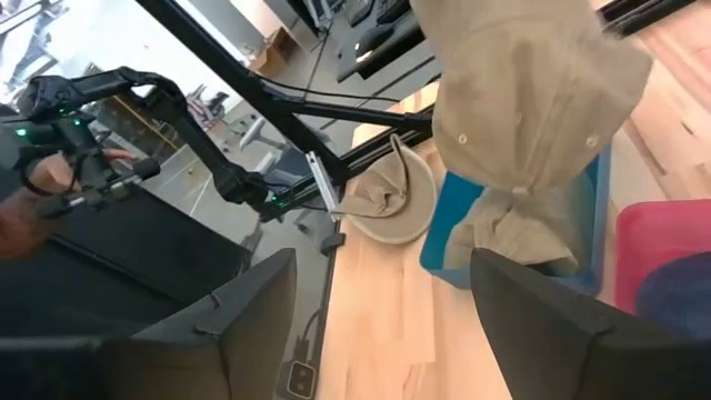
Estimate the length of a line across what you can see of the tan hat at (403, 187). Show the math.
Actual size: about 15.3 cm
Opposite edges: (368, 235), (424, 160)
Apparent size = sqrt((424 - 368)^2 + (235 - 160)^2) = 94 px
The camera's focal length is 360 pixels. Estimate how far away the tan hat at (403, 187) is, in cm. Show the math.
Distance = focal length * actual size / apparent size = 360 * 15.3 / 94 = 58.6 cm
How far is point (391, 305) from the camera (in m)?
0.521
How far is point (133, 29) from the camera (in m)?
4.591
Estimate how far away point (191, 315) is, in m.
0.065
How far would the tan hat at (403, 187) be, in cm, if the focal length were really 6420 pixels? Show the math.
Distance = focal length * actual size / apparent size = 6420 * 15.3 / 94 = 1045.0 cm
